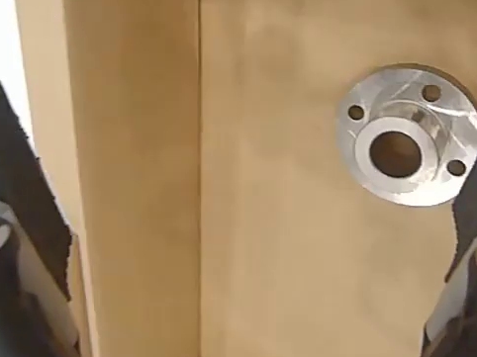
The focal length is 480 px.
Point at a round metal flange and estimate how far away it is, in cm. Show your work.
Position in the image: (407, 128)
Edge pixels: (383, 197), (431, 69)
Apparent size = sqrt((431 - 383)^2 + (197 - 69)^2) = 137 px
Real size: about 5.2 cm
Depth = focal length * real size / apparent size = 480 * 5.2 / 137 = 18.2 cm
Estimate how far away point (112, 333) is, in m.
0.249
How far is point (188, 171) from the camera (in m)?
0.248
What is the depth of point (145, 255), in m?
0.246
